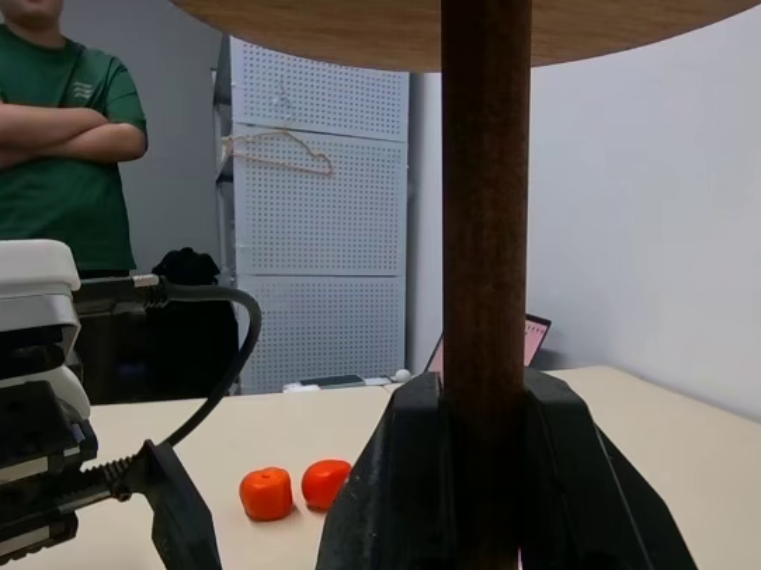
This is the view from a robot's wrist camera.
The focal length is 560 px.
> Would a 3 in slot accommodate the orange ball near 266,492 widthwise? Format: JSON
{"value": true}
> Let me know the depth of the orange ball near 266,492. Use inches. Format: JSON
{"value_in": 16.0}
